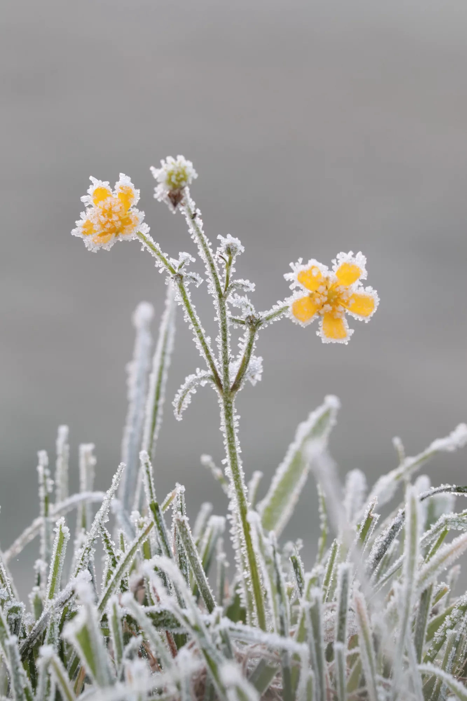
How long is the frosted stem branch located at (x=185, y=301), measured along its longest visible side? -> around 4.4 centimeters
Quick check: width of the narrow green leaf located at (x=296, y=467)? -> around 0.6 centimeters
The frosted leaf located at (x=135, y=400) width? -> around 0.4 centimeters
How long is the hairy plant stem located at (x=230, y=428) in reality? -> around 10.6 centimeters
